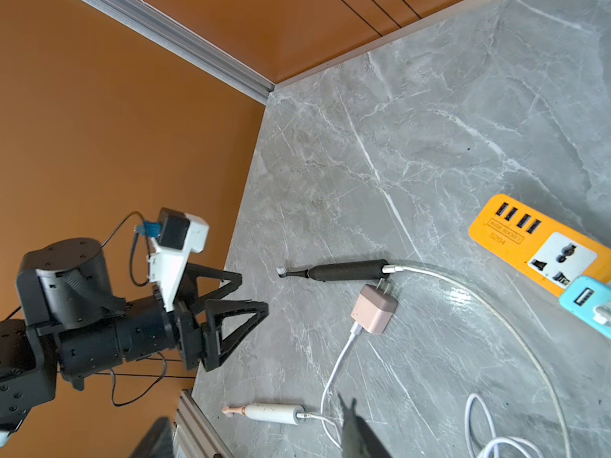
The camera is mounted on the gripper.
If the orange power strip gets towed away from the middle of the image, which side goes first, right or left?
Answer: right
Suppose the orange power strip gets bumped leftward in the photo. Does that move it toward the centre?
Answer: yes
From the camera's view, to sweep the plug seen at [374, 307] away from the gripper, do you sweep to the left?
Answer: no
